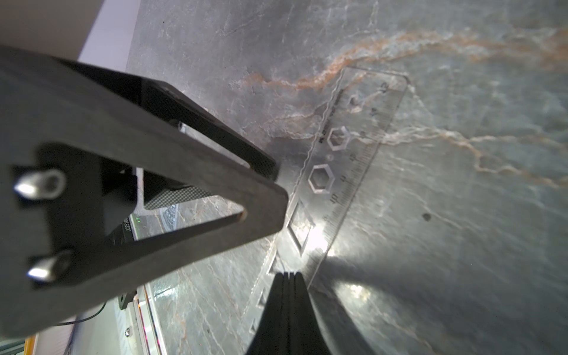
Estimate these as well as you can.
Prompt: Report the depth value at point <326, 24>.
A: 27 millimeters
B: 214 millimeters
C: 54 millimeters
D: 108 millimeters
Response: D

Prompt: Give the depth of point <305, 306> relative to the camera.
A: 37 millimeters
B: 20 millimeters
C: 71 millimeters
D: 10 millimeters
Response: C

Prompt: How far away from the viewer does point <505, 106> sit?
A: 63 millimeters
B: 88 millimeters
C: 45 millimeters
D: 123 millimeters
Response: A

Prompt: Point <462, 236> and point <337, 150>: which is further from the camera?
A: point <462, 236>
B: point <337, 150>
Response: B

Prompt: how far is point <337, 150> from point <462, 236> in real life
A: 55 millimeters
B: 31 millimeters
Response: A

